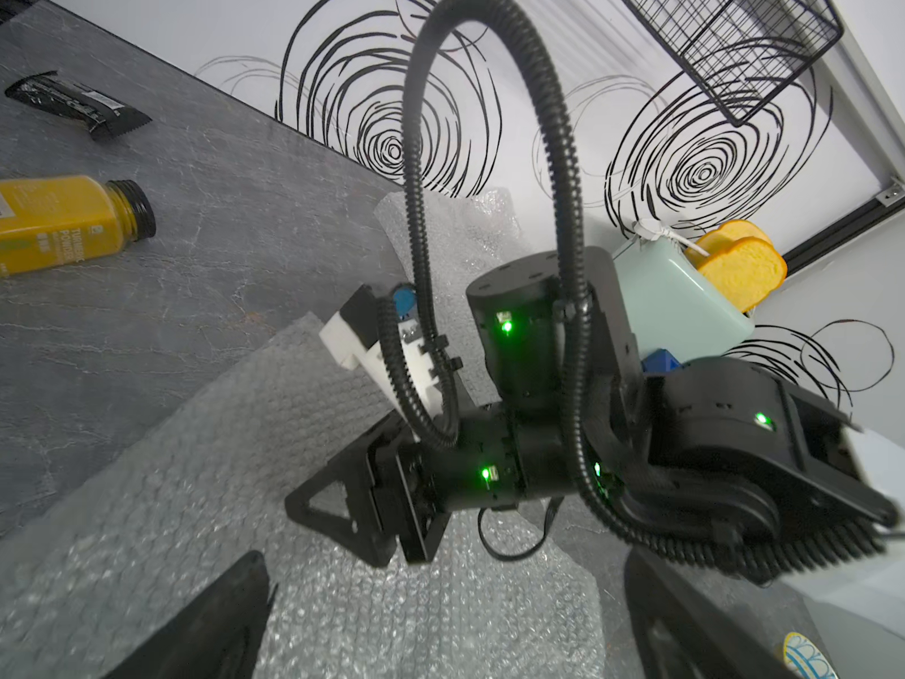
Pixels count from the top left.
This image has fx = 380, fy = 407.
### How much more forward travel do the fingers need to be level with the bubble wrap at (50, 609) in cm?
4.8 cm

### What's the lateral misalignment of the bubble wrap at (50, 609) relative to the jaws in cm?
19.4 cm left

